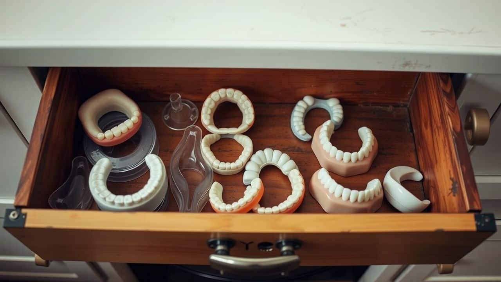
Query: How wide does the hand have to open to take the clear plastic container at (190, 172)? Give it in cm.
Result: 3.9 centimetres
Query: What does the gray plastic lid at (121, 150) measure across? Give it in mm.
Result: 67 millimetres
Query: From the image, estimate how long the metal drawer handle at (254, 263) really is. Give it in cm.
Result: 7.1 centimetres
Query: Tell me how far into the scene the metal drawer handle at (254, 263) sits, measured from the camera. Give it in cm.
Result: 54.6 centimetres
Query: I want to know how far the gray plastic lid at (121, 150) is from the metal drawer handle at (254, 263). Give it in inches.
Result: 7.5 inches
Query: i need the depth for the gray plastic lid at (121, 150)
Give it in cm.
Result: 66.2 centimetres
